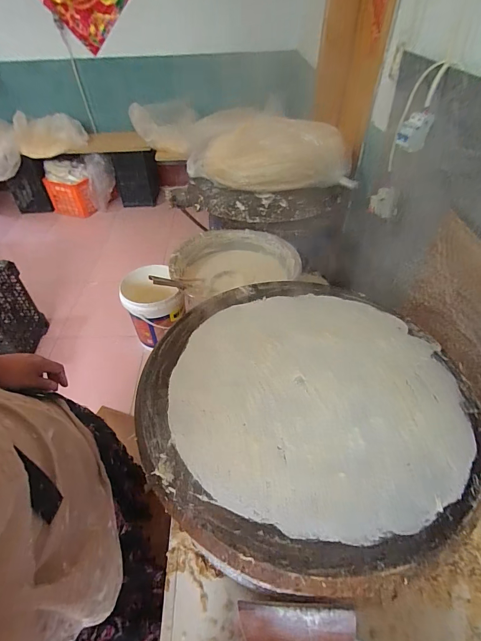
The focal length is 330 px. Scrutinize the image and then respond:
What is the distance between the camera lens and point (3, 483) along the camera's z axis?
0.966 ft

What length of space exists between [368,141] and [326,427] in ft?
3.782

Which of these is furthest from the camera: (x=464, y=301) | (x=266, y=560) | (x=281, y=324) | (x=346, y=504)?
(x=464, y=301)

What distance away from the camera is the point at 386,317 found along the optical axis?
0.662 metres

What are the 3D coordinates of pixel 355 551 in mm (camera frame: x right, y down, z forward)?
(136, 276, 393)

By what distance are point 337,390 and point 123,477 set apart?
0.624 m

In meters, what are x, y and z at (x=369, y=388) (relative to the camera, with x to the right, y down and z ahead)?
(0.208, 0.112, 0.545)

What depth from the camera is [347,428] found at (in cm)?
49.7

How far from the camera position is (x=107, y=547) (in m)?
0.476

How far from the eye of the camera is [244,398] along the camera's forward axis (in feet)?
1.738

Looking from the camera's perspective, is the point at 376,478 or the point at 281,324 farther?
the point at 281,324

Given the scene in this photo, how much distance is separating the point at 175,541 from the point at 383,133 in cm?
135.6

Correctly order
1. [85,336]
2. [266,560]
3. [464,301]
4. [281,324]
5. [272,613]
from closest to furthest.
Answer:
[266,560]
[272,613]
[281,324]
[464,301]
[85,336]

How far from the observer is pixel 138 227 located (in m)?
2.629

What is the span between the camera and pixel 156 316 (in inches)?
59.46

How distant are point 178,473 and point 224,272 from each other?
2.568ft

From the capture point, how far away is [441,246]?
78.6 cm

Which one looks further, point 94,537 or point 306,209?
point 306,209

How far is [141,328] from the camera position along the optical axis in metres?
1.590

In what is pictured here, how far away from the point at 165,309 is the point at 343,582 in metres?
1.253

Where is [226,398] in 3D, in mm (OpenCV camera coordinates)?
(-24, 126, 530)

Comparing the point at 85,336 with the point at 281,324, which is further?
the point at 85,336

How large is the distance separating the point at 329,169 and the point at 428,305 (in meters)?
0.673
